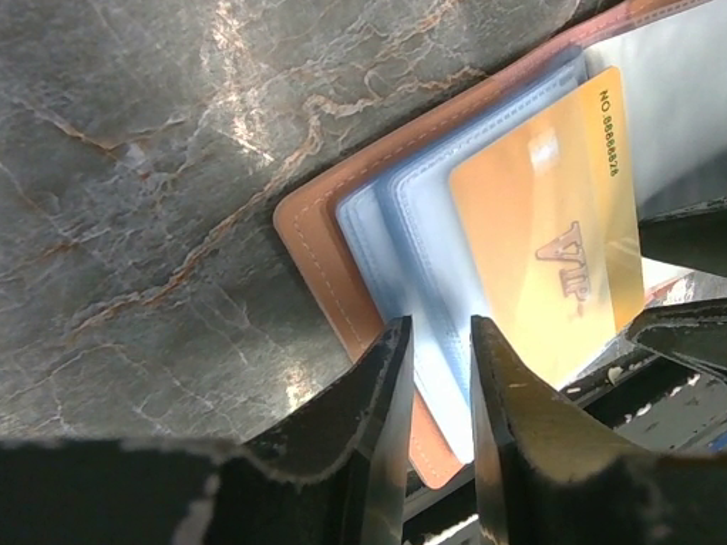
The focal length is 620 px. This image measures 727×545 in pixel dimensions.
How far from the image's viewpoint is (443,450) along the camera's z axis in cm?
17.7

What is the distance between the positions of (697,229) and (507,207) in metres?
0.067

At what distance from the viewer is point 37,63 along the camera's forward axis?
10.0 centimetres

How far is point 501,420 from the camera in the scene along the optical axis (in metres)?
0.084

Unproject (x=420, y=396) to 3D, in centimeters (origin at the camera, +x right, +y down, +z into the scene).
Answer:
(1.5, 3.2, 16.2)

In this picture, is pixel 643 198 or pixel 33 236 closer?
pixel 33 236

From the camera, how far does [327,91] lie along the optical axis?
123 millimetres

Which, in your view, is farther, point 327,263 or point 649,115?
point 649,115

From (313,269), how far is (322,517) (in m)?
0.090

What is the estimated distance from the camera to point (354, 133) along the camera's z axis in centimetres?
13.0

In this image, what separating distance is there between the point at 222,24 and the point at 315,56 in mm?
18

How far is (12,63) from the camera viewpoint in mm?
99

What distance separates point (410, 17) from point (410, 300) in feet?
0.203

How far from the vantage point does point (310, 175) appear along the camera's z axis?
129 mm

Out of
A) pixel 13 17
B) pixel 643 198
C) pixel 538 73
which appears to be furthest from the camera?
pixel 643 198

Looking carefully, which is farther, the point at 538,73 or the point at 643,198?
the point at 643,198

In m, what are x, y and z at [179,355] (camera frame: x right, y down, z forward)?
(-0.037, 0.017, 0.132)

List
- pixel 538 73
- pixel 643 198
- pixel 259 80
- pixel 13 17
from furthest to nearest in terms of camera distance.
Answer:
1. pixel 643 198
2. pixel 538 73
3. pixel 259 80
4. pixel 13 17

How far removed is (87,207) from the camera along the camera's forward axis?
0.367 feet

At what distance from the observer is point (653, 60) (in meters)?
0.147

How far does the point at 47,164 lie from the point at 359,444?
0.070m

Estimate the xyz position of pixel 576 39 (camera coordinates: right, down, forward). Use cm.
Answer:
(5.2, -5.7, 14.4)
